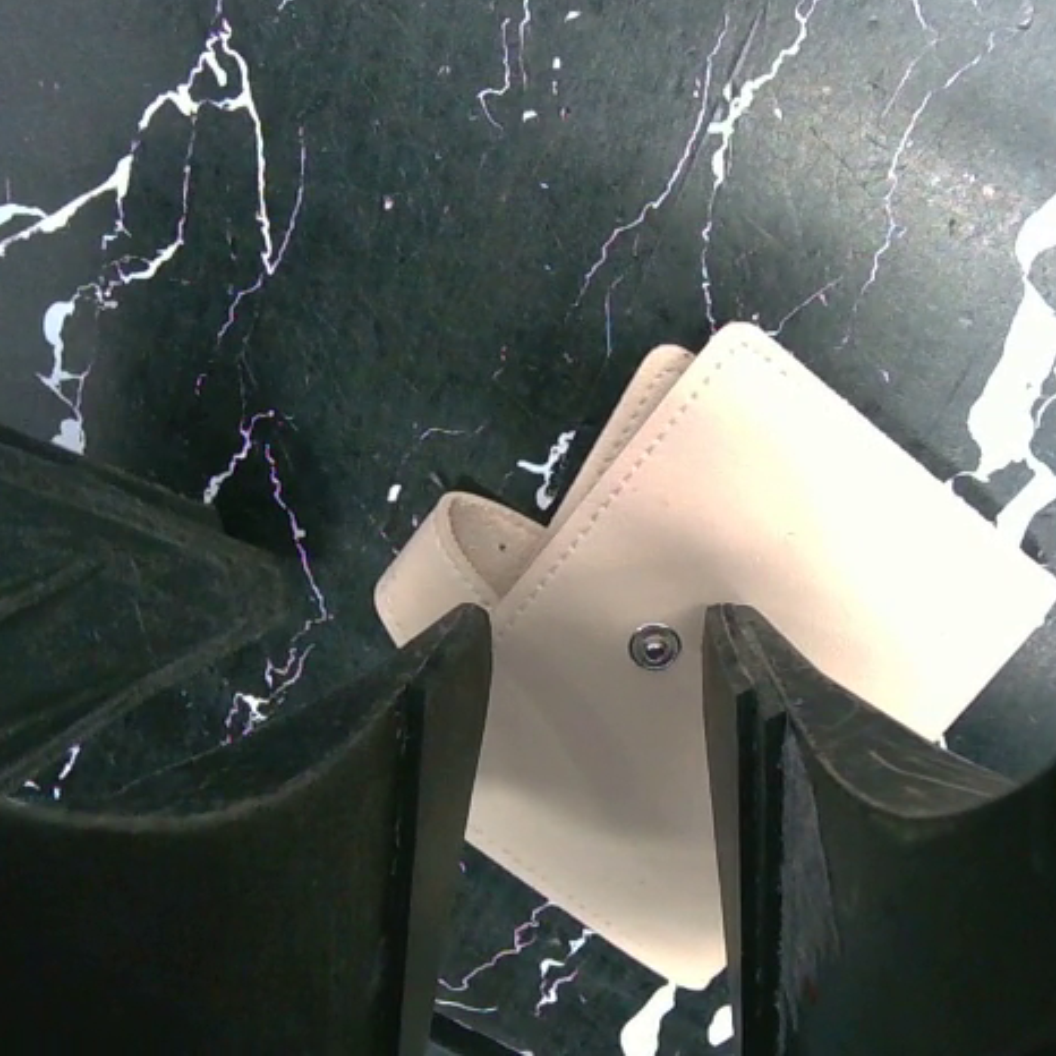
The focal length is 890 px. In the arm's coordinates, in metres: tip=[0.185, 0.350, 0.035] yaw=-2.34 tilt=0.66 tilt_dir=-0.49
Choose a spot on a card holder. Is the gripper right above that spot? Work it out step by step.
Card holder: pixel (735, 483)
Spot straight below the gripper: (599, 613)
Error right in the image ≈ 0.022 m
Error up in the image ≈ 0.023 m
Image right, in the arm's axes = (cos(yaw), sin(yaw)) = (cos(-2.34), sin(-2.34)) = (-0.696, -0.718)
Image up, in the arm's axes = (-sin(yaw), cos(yaw)) = (0.718, -0.696)
Move = error right × image right + error up × image up = 0.022 × (-0.696, -0.718) + 0.023 × (0.718, -0.696) = (0.001, -0.032) m
Goal = tip + move = (0.185, 0.350) + (0.001, -0.032) = (0.186, 0.318) m
Distance to move = √(0.001² + (-0.032)²) = 0.032 m
Lined up (within 0.02 m)? 0.032 ≥ 0.02, so no
